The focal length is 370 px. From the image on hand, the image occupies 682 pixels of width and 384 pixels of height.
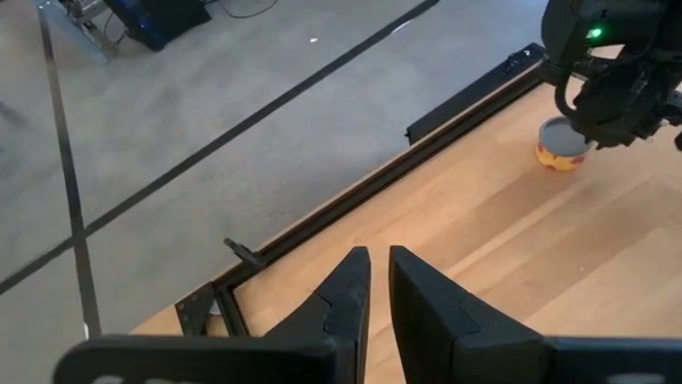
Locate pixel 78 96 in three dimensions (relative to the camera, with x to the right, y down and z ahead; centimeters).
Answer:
(-183.9, -66.7, 257.5)

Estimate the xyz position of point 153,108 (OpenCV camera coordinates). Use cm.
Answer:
(-114.9, -51.5, 226.5)

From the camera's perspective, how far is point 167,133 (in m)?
2.10

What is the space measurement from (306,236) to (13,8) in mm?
4834

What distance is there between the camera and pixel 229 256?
62.04 inches

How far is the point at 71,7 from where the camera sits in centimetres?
263.5

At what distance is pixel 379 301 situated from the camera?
1.526ft

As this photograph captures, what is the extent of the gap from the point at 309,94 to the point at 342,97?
195 mm

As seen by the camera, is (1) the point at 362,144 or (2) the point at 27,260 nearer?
(1) the point at 362,144

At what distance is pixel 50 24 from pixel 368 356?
13.693ft

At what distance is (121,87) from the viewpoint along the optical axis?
247.4 centimetres

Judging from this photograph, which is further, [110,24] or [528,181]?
[110,24]

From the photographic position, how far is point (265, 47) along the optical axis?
7.391 feet

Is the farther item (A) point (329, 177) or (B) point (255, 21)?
(B) point (255, 21)

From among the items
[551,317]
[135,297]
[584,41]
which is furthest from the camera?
[135,297]

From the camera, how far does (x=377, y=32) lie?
2052 millimetres

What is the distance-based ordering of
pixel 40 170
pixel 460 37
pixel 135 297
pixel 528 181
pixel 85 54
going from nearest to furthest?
pixel 528 181
pixel 135 297
pixel 460 37
pixel 40 170
pixel 85 54

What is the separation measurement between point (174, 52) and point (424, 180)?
251.3cm

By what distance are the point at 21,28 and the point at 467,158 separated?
4459 mm

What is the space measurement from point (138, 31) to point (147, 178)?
1.18m

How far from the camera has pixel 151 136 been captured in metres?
2.13

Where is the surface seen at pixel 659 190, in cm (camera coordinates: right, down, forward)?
(38.2, -0.2, 43.8)

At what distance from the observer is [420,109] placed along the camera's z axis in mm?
1699
